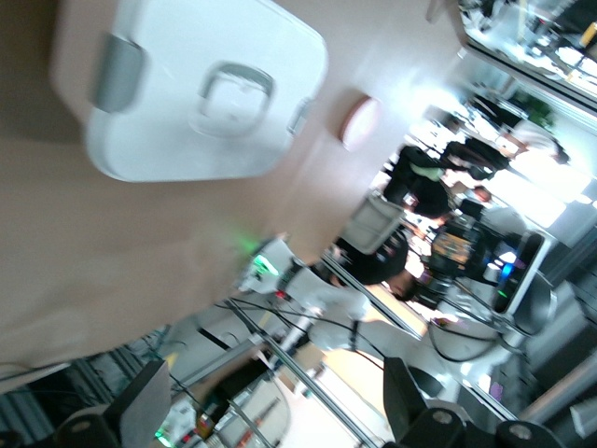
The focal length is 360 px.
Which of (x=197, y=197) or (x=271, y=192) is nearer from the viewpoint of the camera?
(x=197, y=197)

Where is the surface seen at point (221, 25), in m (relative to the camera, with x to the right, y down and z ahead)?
(-0.080, -0.203, 0.360)

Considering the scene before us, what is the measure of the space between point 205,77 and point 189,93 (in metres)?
0.025

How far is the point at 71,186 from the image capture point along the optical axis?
0.528 m

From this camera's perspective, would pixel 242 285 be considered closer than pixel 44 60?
No

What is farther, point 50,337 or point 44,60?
point 50,337

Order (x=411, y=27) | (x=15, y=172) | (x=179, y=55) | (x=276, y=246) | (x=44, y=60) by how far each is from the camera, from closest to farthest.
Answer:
(x=179, y=55) → (x=44, y=60) → (x=15, y=172) → (x=411, y=27) → (x=276, y=246)

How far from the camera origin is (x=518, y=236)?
485 mm

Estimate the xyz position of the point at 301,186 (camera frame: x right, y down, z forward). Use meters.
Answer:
(0.001, -0.130, 1.130)

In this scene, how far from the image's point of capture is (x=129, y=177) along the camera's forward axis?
40.3 centimetres

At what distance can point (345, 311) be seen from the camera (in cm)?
110.3

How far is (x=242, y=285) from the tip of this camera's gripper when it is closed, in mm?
1096

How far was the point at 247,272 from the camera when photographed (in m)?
1.205

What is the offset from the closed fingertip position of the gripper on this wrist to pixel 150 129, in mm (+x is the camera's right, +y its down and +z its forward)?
(-149, -167, 216)

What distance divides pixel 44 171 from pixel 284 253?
797 millimetres

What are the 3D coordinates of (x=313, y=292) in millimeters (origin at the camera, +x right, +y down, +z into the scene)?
(39, 205, 1148)

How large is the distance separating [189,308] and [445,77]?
1.353 metres

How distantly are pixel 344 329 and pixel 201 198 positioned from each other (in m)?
0.573

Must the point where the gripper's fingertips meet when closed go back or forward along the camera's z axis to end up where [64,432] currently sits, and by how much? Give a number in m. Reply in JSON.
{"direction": "back", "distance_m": 0.064}

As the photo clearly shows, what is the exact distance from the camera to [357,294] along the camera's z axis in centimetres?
114.5

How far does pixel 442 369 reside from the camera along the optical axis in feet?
2.756

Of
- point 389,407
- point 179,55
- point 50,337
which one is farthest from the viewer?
point 50,337

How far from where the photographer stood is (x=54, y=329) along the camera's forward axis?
69.2 cm

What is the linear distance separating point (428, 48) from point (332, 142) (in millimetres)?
477

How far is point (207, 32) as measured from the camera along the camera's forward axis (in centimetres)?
35.5

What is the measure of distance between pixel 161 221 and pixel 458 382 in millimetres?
758

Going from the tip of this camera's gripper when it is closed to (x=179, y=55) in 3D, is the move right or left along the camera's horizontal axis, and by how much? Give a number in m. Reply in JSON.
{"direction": "left", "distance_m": 0.108}
